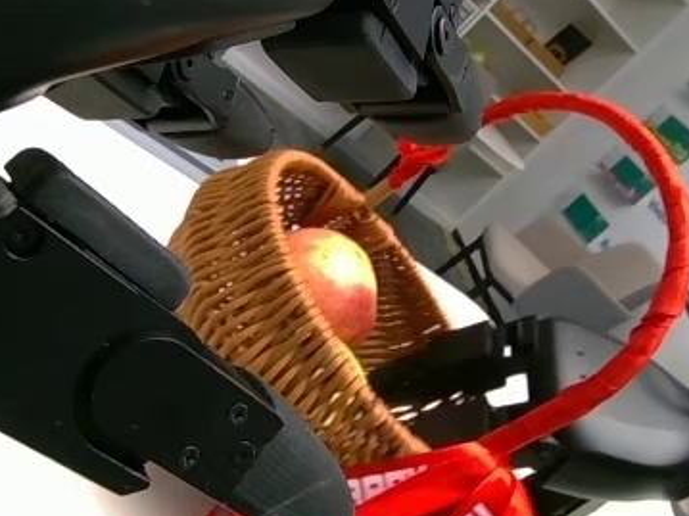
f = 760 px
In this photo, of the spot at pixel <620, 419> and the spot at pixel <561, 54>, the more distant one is the spot at pixel <561, 54>.
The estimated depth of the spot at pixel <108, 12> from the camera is 6.7 cm.
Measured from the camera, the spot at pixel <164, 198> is 48.8 cm away.
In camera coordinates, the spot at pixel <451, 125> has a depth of 15.6 cm.
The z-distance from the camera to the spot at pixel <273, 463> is 10.5 cm.
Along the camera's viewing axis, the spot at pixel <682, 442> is 32.8 cm out.
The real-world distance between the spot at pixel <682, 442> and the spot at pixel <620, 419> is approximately 3.1 cm.
